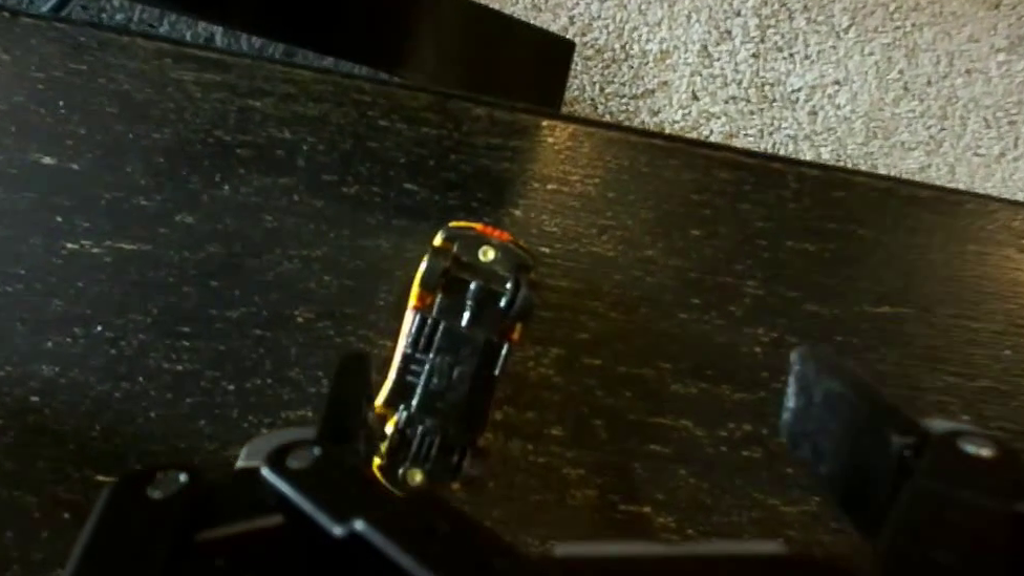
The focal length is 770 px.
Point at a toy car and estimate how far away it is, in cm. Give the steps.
Position in the image: (468, 308)
Endpoints: (397, 340), (496, 379)
Span in the image = √((496 − 397)² + (379 − 340)²) = 106 px
Actual span ≈ 2.8 cm
Distance from the camera = focal length × actual span ÷ span in the image = 770 × 2.8 ÷ 106 = 20.3 cm
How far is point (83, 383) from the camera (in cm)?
20.3
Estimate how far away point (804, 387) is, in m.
0.152
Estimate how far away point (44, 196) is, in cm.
20.8
